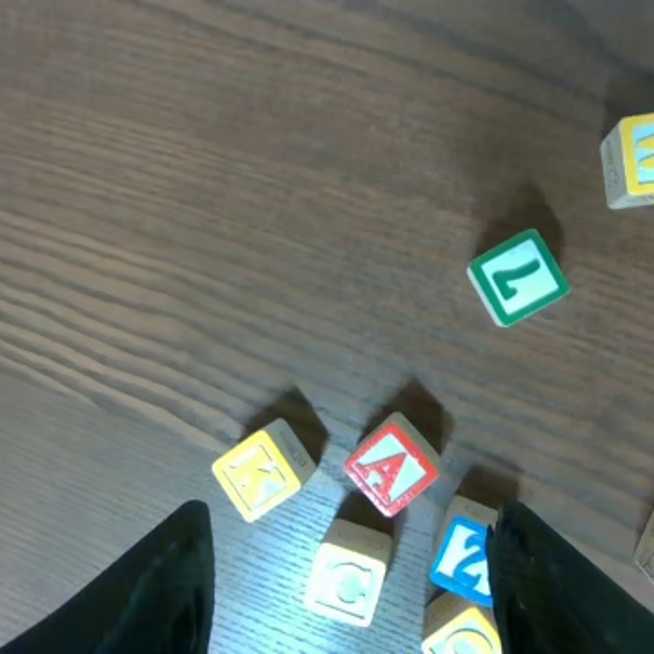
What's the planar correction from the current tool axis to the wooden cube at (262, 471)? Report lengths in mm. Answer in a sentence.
To line the gripper up with the wooden cube at (262, 471) in its own frame, it should move 35 millimetres left and 93 millimetres down.
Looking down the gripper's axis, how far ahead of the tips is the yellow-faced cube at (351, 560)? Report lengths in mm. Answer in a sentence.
Projected onto the approach axis, the distance from the fingertips to the yellow-faced cube at (351, 560) comes to 107 millimetres.
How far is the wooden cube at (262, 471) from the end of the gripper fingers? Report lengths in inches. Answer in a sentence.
Measured at the fingertips, my distance to the wooden cube at (262, 471) is 6.4 inches.
